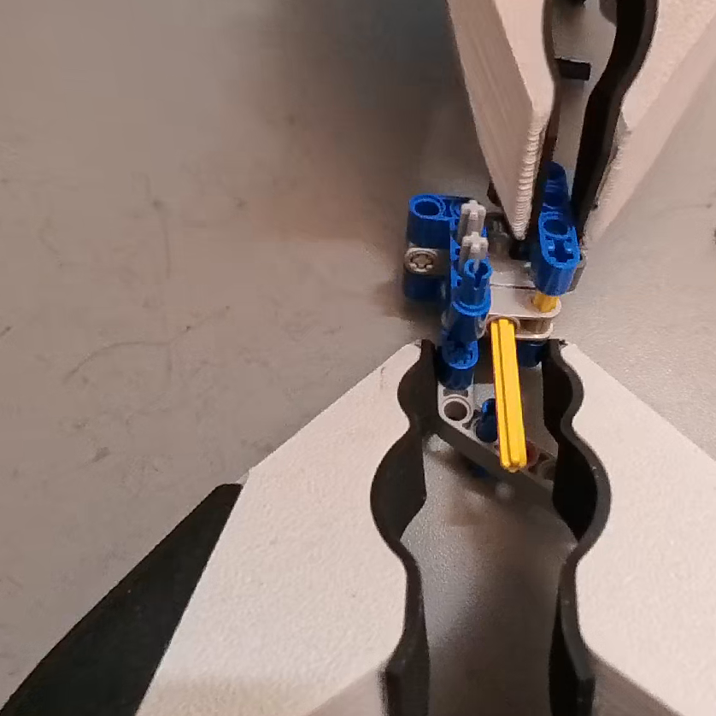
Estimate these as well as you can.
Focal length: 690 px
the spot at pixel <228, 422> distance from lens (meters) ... 0.16
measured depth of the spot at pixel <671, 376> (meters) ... 0.15
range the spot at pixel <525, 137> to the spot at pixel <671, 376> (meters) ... 0.07
